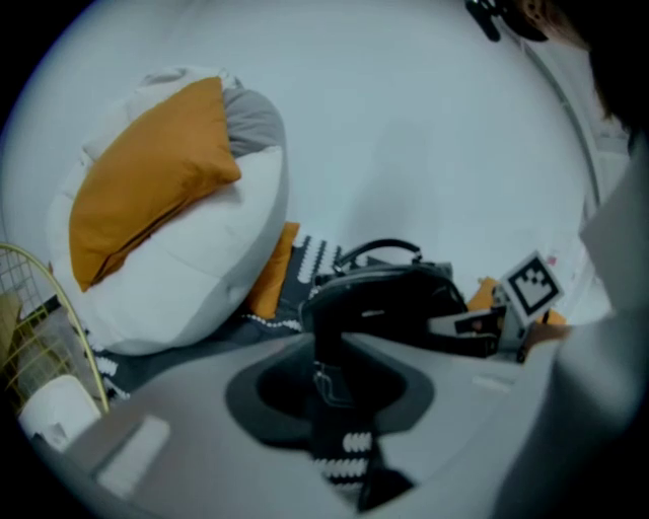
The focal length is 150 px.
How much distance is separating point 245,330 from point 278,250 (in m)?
0.271

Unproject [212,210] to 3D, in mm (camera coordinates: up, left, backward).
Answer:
(75, 169, -194)

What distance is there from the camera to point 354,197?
543mm

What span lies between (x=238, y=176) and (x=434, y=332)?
1.123 ft

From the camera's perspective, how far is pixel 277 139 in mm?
255

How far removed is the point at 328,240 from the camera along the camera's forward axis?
61.2 centimetres

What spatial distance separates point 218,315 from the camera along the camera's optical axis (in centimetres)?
25.6

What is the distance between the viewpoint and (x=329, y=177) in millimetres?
517

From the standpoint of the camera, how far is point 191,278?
0.636 ft

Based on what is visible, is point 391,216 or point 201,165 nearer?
point 201,165

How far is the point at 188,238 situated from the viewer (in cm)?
18.4

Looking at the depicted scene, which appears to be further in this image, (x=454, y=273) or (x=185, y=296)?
(x=454, y=273)

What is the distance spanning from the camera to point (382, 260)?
63.5 cm

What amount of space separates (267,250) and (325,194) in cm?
35.3

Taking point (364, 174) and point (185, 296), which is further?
point (364, 174)

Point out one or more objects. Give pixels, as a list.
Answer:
- thin black strap (327,357)

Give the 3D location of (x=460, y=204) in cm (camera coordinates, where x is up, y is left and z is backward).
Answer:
(24.7, -59.9, -52.0)

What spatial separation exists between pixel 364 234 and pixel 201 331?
591mm
